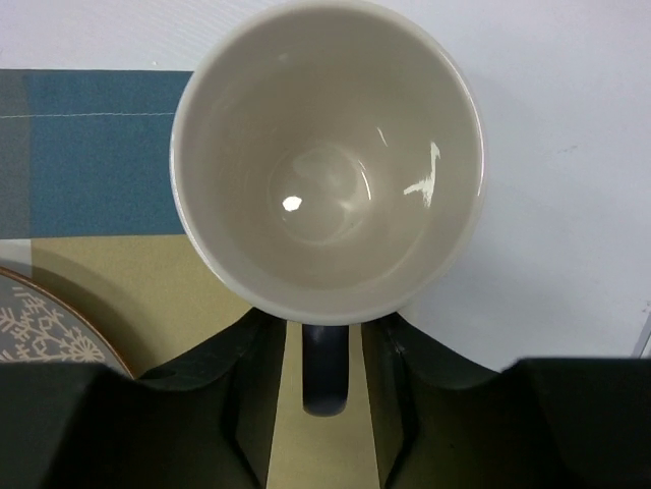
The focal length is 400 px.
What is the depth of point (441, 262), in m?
0.102
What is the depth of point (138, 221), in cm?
19.4
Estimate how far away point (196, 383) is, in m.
0.065
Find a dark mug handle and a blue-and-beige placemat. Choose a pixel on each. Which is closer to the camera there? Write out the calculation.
Dark mug handle: at (326, 377), depth ≈ 11.9 cm
Blue-and-beige placemat: at (101, 153), depth ≈ 19.2 cm
Comparison: 11.9 < 19.2
Closer to the camera: dark mug handle
